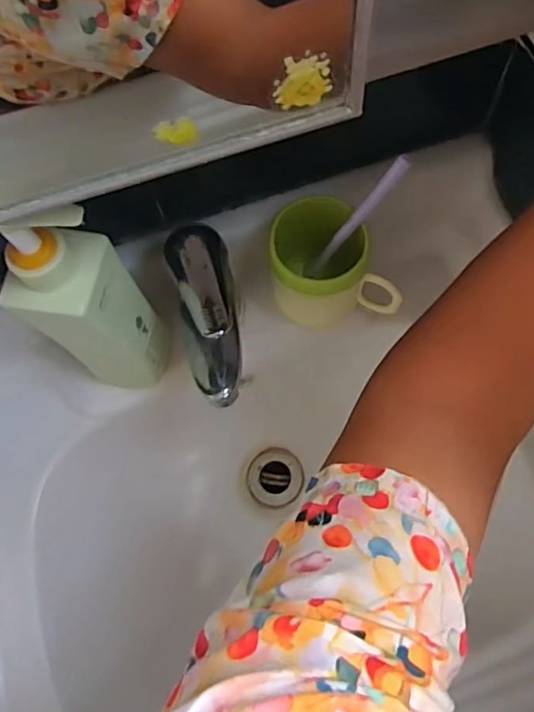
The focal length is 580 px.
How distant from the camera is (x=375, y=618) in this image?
20.6cm

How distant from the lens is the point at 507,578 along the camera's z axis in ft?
1.649

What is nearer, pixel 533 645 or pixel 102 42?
pixel 102 42

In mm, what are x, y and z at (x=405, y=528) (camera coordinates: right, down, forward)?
(55, 67, 234)

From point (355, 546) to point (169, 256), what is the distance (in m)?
0.275

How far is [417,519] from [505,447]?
0.088 metres

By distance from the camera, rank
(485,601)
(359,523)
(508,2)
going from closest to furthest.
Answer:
(359,523), (508,2), (485,601)

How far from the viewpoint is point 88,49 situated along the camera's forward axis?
1.299 ft

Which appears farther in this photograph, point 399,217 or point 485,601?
point 399,217

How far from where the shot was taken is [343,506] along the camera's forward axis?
0.248 meters

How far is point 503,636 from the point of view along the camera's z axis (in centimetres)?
48.5

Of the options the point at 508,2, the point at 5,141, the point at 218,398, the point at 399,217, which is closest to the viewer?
the point at 508,2

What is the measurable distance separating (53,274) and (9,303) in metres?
0.035

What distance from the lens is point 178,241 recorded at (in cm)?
43.3

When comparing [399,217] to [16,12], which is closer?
[16,12]

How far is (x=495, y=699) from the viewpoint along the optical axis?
0.453 metres

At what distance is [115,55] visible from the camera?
1.312ft

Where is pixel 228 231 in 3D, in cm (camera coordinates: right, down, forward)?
(-3.5, -11.7, 53.0)

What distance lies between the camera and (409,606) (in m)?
0.215

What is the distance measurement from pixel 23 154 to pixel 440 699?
627mm

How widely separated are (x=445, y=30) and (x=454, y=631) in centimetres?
27.4

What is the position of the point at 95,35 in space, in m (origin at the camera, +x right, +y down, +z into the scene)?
(-0.119, -0.223, 0.388)

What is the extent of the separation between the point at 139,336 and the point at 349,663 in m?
0.318
